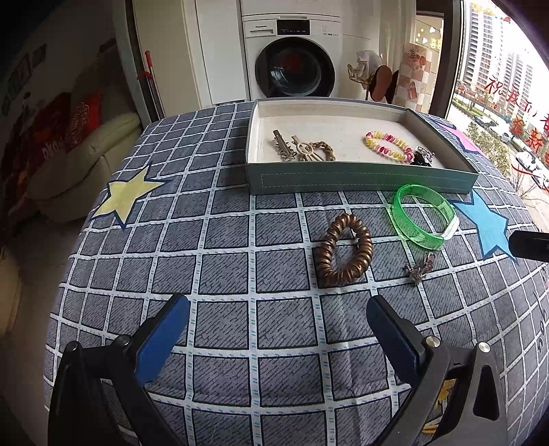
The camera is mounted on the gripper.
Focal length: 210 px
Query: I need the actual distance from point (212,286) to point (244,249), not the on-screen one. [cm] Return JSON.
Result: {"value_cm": 4}
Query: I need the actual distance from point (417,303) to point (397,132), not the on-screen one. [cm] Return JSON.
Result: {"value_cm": 29}
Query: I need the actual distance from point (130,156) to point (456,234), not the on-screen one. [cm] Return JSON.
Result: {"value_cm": 47}
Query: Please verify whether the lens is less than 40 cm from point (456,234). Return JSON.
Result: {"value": true}
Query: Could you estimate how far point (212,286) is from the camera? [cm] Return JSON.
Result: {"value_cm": 15}
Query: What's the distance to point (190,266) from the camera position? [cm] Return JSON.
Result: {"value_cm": 16}
